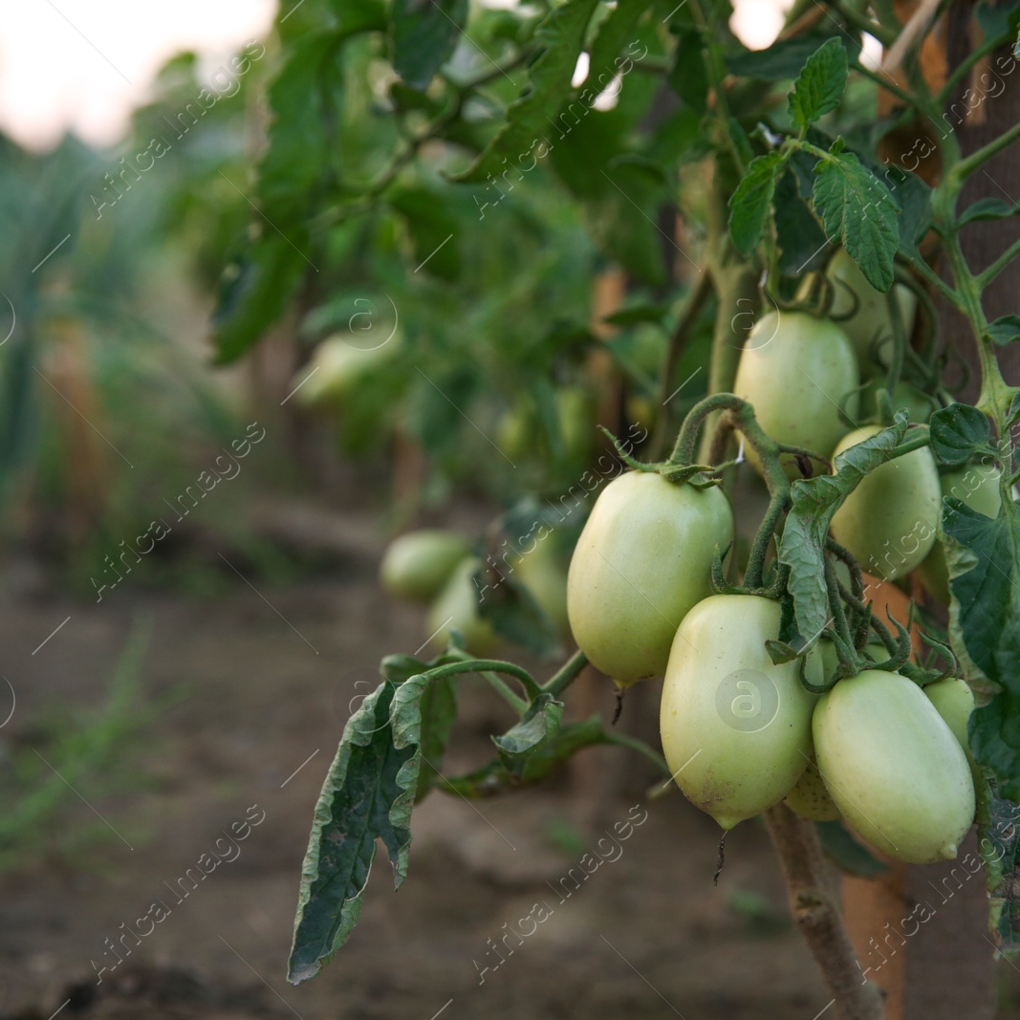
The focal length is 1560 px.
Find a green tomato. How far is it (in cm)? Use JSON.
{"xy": [732, 711], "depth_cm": 42.9}
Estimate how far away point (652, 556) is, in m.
0.46
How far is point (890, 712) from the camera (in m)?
0.42
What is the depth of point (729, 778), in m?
0.43
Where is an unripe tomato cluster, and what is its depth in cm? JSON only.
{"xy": [731, 635], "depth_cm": 43.3}
